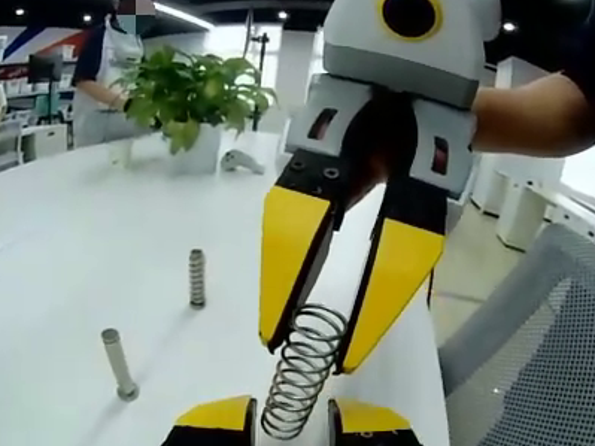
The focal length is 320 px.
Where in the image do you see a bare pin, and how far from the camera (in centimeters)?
[115,363], 16.0 centimeters

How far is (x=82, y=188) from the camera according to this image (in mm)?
578

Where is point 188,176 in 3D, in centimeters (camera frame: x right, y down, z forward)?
(-26.3, -11.5, 73.1)

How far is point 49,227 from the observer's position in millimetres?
389

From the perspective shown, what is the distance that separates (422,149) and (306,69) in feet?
17.074

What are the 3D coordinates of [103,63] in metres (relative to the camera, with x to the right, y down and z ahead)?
(-0.805, -0.691, 1.021)

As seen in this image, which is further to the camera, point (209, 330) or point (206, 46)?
point (206, 46)

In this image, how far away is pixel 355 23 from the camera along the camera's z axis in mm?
118

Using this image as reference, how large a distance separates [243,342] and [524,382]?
0.786 ft

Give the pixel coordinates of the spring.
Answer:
(303, 372)

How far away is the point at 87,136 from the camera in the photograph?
1.193 m

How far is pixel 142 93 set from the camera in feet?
2.141

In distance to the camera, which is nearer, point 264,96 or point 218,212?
point 218,212

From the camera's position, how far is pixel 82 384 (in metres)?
0.169

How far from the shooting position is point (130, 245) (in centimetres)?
37.4

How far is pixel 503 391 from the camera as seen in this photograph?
0.643 ft

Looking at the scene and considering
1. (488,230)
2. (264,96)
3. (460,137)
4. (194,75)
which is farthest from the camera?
(488,230)

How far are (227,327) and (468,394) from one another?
0.233 metres

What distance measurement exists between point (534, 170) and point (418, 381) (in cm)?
486.8
